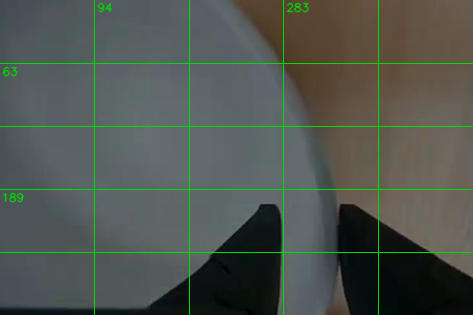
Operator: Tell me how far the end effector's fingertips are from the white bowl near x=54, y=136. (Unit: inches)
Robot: 4.9 inches
